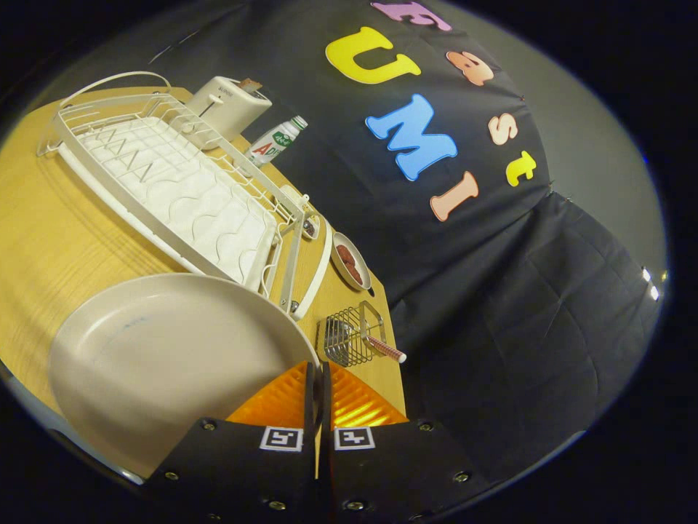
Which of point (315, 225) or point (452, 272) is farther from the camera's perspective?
point (452, 272)

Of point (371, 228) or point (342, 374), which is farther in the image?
point (371, 228)

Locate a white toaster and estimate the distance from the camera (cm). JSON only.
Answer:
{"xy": [228, 105], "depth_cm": 27.5}

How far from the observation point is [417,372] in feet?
3.17

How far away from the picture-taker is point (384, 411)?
8.5 cm

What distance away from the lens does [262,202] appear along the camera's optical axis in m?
0.41

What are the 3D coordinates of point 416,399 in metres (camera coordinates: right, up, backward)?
(0.326, -0.692, -0.865)

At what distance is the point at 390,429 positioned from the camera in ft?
0.21

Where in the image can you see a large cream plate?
(170,364)

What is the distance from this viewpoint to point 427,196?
96.8 centimetres

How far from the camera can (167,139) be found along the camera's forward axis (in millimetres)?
245

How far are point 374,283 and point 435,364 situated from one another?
55.0 centimetres

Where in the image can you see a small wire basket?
(348, 338)

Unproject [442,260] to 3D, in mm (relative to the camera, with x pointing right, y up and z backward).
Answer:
(500, 15, -1205)

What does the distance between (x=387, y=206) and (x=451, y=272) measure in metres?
0.52

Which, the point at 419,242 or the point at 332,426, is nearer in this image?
the point at 332,426

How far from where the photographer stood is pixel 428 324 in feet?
3.59

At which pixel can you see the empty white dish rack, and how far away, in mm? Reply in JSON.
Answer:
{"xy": [177, 189], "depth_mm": 232}

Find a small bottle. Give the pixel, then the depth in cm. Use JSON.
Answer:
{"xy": [275, 140], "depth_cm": 38.7}

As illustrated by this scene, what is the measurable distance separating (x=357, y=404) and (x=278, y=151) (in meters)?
0.48

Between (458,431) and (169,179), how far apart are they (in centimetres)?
120.7

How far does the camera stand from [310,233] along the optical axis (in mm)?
543
